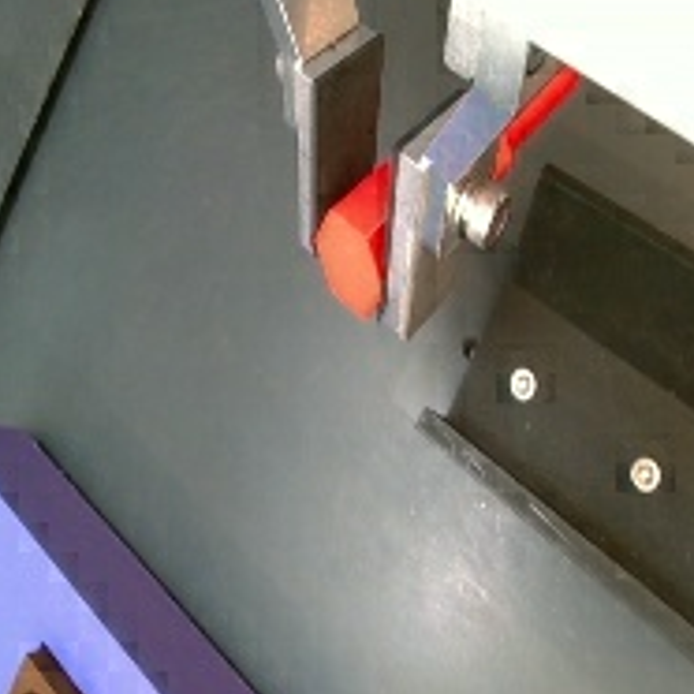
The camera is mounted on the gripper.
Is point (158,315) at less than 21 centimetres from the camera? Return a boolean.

False

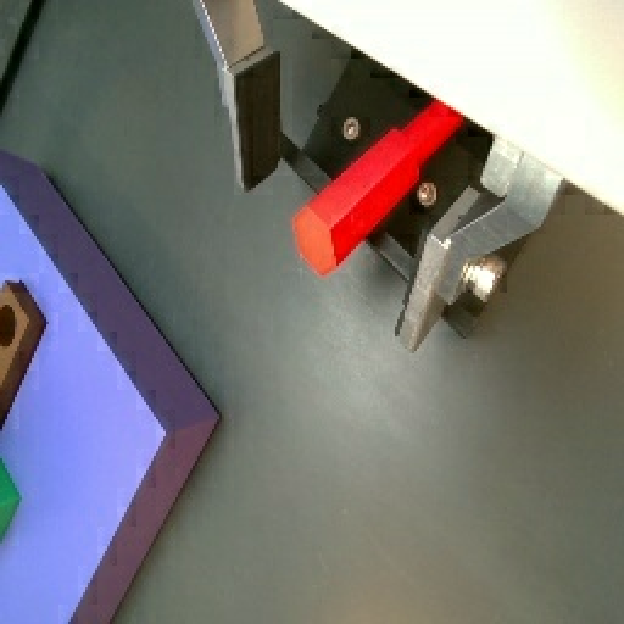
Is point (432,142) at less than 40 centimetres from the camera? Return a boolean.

True

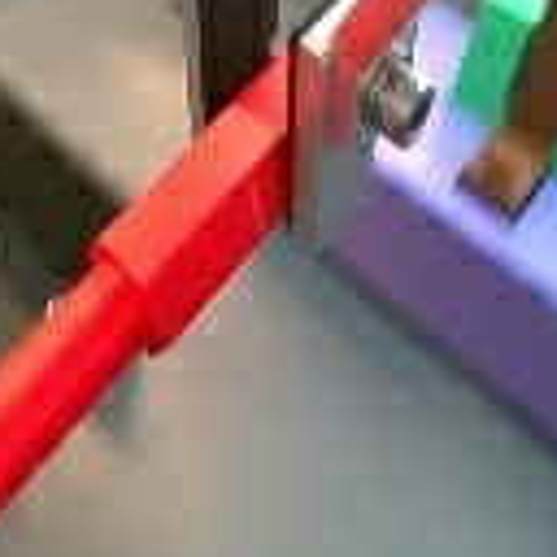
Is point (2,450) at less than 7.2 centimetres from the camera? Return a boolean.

False

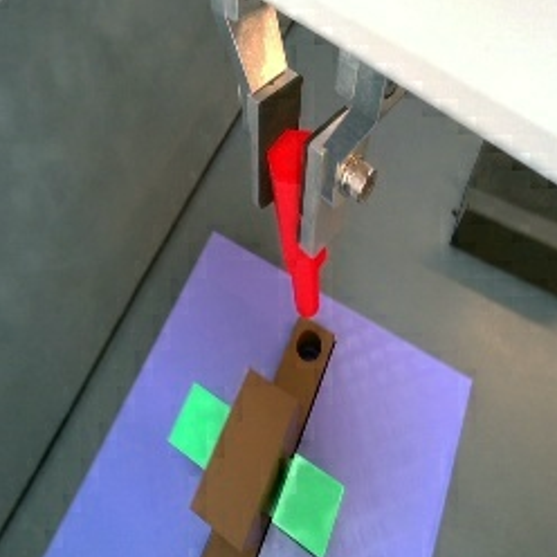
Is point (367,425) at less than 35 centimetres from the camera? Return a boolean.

True

